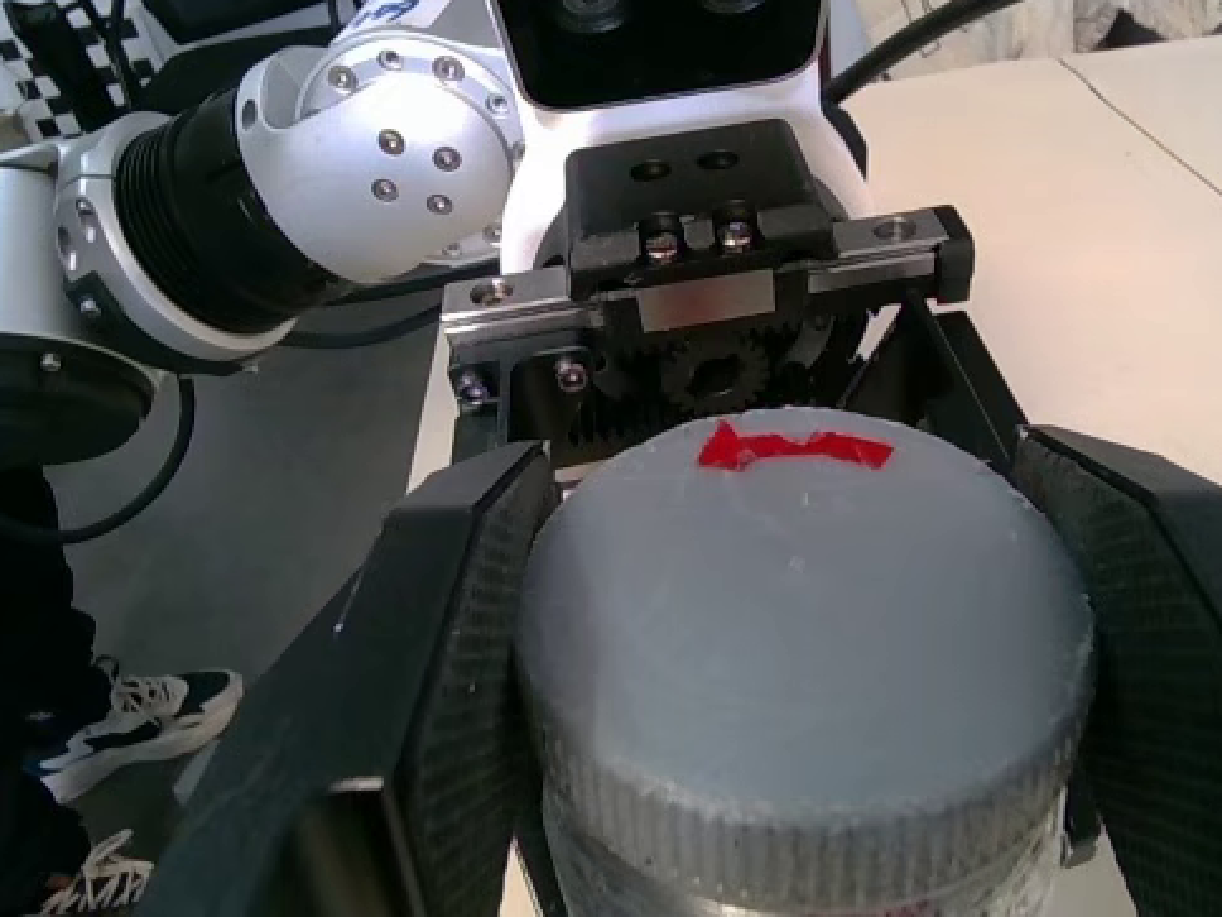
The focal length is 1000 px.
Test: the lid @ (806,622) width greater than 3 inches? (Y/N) N
